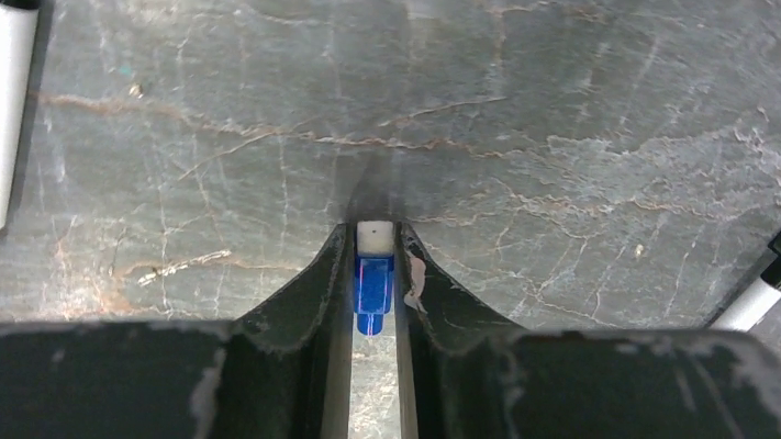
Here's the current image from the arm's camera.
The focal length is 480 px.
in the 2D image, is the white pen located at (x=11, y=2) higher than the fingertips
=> Yes
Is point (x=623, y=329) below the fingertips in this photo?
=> Yes
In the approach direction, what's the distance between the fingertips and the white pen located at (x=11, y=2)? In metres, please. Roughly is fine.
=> 0.02 metres
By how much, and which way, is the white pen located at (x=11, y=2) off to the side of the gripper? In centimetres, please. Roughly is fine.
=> Left by 8 centimetres
